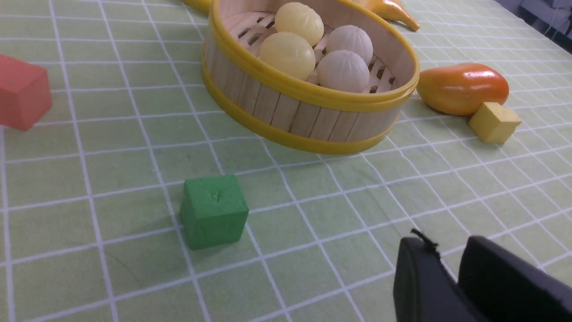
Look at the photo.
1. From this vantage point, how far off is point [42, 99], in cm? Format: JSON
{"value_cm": 30.6}
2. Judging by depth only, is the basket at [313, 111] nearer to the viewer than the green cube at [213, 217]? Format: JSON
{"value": false}
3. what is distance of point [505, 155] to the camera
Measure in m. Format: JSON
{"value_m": 0.479}
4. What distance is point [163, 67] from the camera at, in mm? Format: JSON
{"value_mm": 403}
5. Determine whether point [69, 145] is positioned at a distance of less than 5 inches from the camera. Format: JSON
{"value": false}
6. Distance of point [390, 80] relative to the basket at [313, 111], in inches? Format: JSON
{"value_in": 6.3}
